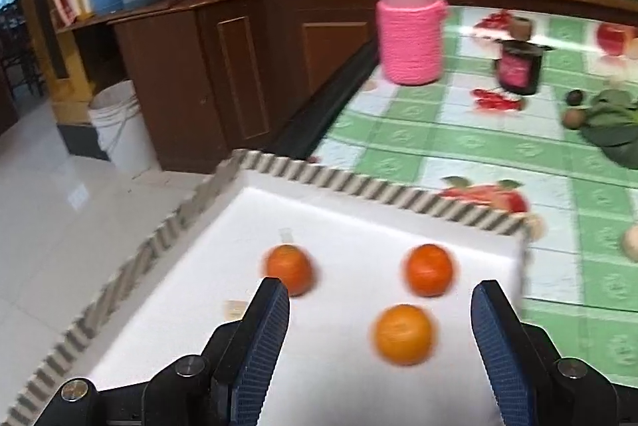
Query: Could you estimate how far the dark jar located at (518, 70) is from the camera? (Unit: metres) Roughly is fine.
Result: Approximately 0.46 metres
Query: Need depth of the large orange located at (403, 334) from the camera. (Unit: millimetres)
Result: Approximately 200 millimetres
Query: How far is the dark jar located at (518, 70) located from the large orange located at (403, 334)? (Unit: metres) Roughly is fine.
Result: Approximately 0.37 metres
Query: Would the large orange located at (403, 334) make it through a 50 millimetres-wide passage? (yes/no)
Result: Yes
